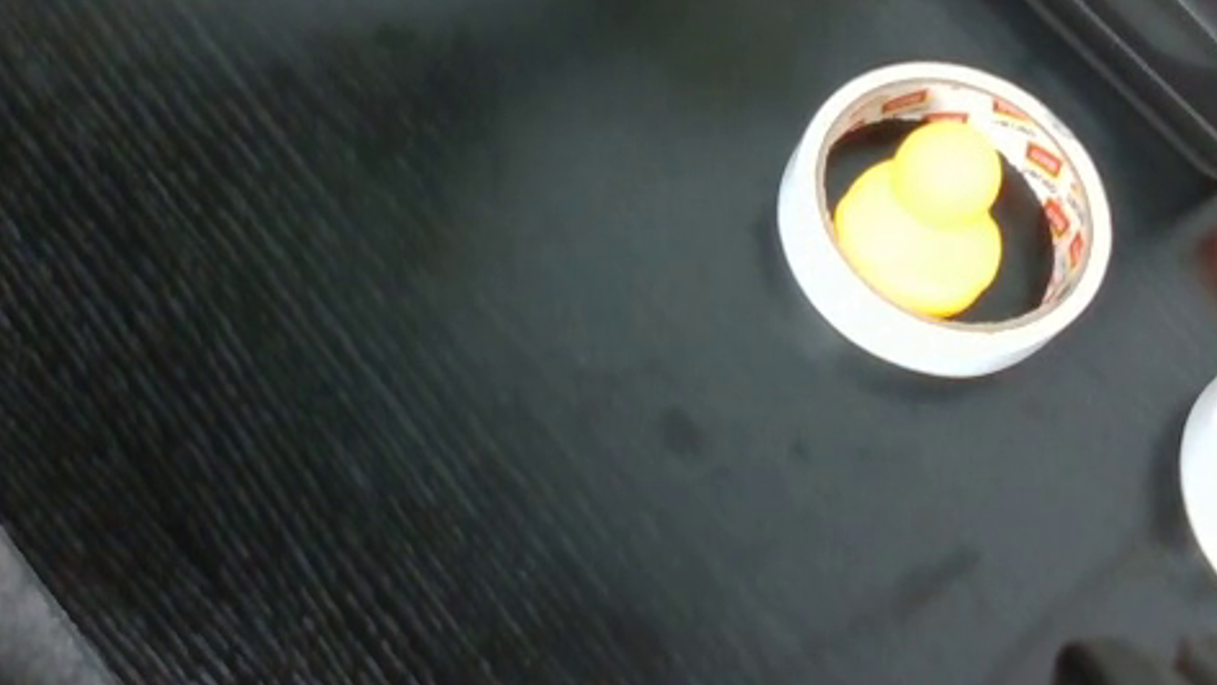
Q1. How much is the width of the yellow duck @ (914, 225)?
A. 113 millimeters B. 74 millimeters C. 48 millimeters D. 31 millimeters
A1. C

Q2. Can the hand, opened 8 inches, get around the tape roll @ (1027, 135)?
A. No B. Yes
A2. B

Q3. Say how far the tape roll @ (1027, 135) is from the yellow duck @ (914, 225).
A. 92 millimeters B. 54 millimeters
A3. B

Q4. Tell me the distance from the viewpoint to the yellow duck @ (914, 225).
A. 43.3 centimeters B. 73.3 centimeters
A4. A

